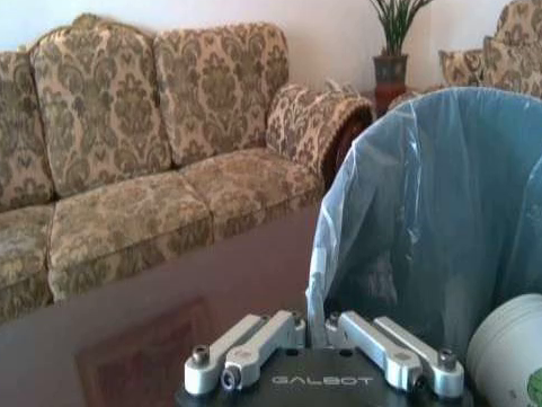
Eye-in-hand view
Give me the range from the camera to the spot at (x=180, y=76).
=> 75.2 inches
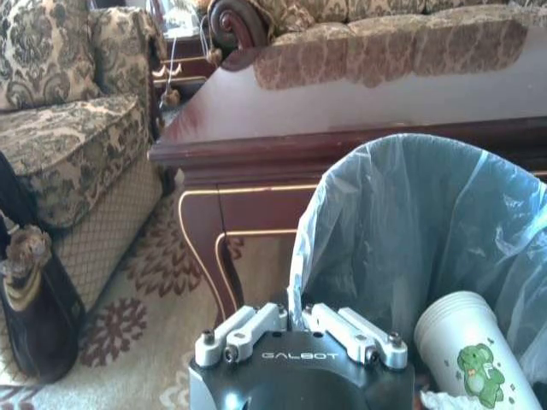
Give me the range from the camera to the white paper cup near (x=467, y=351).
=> 8.7 inches
